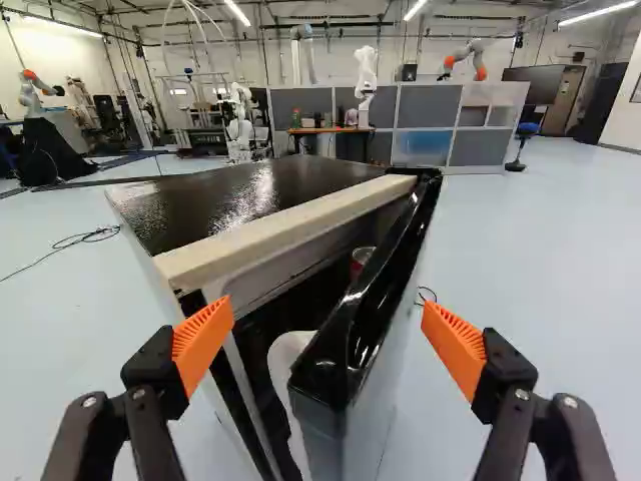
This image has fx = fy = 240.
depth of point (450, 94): 3233 millimeters
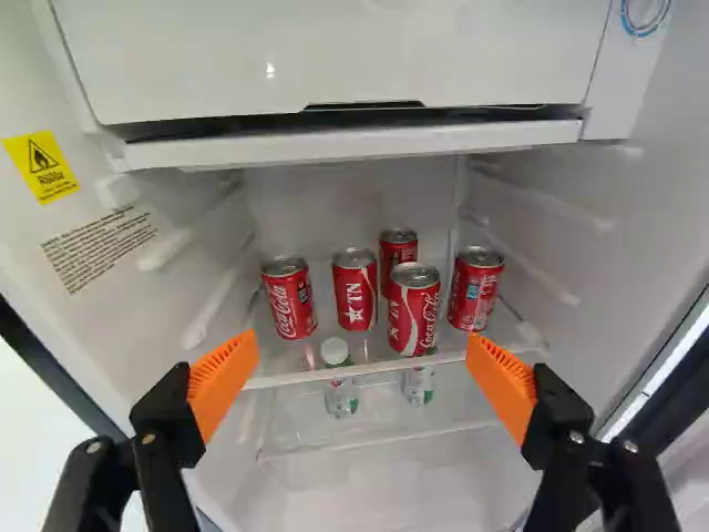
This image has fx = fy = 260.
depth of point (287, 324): 337 millimeters
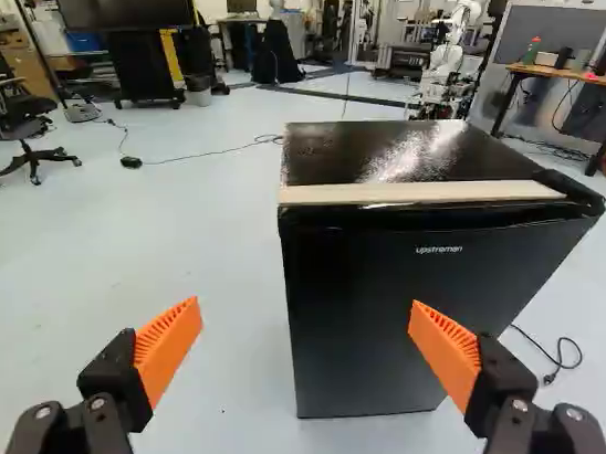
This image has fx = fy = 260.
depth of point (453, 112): 2666 millimeters
